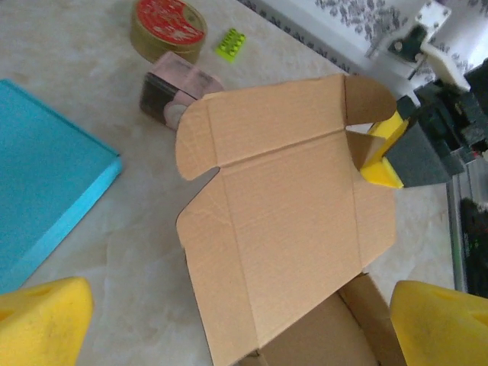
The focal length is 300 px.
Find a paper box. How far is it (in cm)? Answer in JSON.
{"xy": [287, 224], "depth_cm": 24.1}
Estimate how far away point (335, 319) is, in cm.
33.3
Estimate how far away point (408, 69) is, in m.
0.60
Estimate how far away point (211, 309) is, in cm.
20.2
